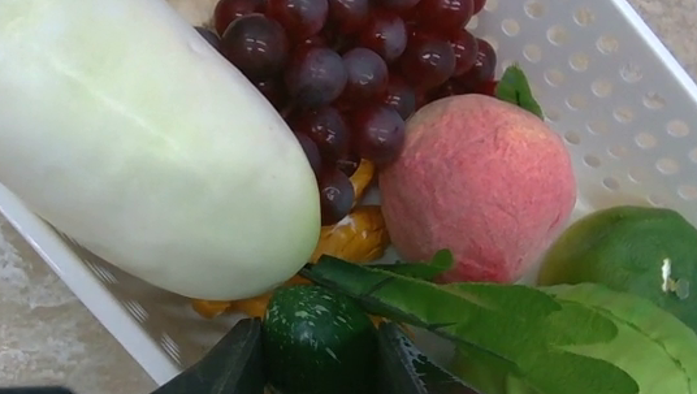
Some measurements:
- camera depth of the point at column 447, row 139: 20 cm
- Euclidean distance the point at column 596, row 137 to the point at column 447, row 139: 9 cm
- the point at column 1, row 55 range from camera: 11 cm
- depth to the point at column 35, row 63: 11 cm
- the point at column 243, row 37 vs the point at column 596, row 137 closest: the point at column 243, row 37
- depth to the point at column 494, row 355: 17 cm
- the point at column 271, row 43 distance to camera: 17 cm
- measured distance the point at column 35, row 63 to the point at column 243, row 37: 7 cm
